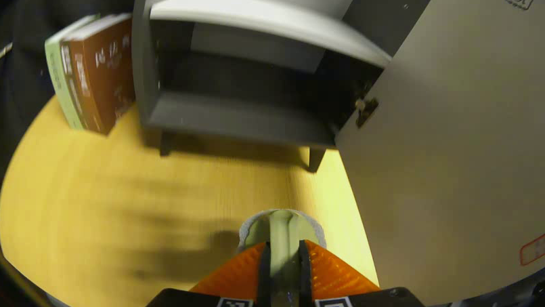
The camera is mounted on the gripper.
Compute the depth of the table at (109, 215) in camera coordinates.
The camera is 28.2 centimeters from the table at (109, 215).

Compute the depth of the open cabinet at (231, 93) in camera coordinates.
Close to 39.6 centimeters.

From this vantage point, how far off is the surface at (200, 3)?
About 20.4 centimeters from the camera.

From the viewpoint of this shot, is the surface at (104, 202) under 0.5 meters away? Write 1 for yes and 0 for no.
1

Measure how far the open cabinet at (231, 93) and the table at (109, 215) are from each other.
34.4 centimeters or so.

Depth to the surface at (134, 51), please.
Depth: 19.4 centimeters.

